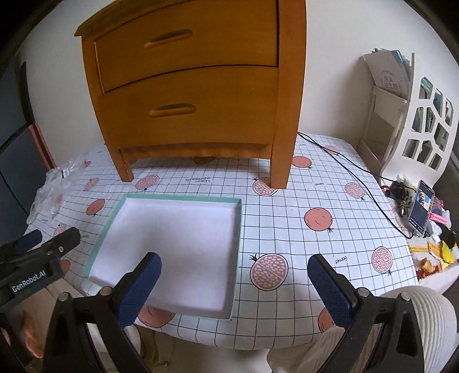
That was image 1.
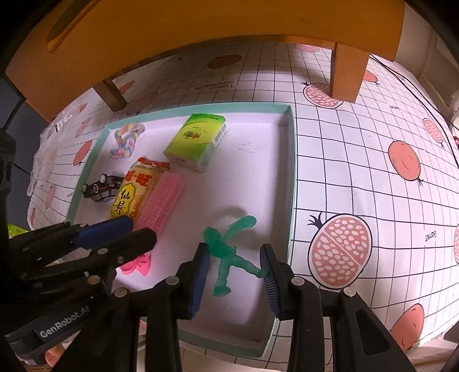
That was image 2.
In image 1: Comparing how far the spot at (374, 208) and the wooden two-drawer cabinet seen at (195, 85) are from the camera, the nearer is the wooden two-drawer cabinet seen at (195, 85).
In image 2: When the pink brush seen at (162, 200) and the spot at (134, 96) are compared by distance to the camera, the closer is the pink brush seen at (162, 200).
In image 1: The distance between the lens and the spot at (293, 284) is 10 inches.
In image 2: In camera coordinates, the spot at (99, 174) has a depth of 9 inches.
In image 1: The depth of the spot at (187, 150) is 14 inches.
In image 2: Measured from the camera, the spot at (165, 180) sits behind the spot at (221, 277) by 2 inches.
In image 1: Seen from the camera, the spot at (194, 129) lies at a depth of 13 inches.
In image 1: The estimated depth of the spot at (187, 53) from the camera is 9 inches.
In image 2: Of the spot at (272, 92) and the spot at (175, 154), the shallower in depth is the spot at (175, 154).
